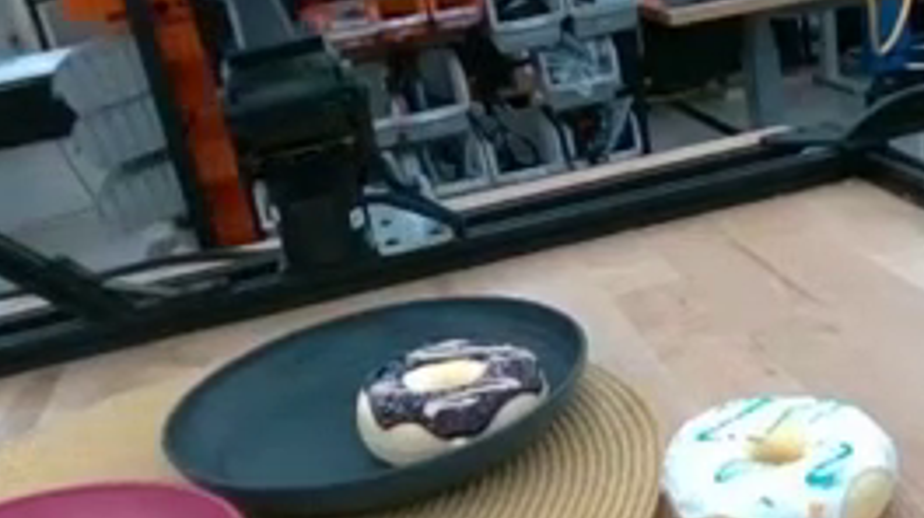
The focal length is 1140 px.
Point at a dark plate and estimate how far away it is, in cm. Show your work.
Position in the image: (260, 432)
Edges: (177, 467), (587, 350)
Apparent size = sqrt((587 - 177)^2 + (467 - 350)^2) = 426 px
Actual size: about 19.3 cm
Depth = focal length * actual size / apparent size = 1140 * 19.3 / 426 = 51.6 cm
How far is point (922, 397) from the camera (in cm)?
47.7
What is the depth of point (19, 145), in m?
4.140
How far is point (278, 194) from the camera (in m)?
0.725
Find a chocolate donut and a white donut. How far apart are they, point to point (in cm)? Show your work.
Chocolate donut: pixel (456, 386), depth: about 46.9 cm
White donut: pixel (782, 456), depth: about 39.8 cm
Difference across the image: about 12.3 cm
Depth difference = 46.9 - 39.8 = 7.1 cm
Total distance = sqrt(difference across the image^2 + depth difference^2) = sqrt(12.3^2 + 7.1^2) = 14.2 cm
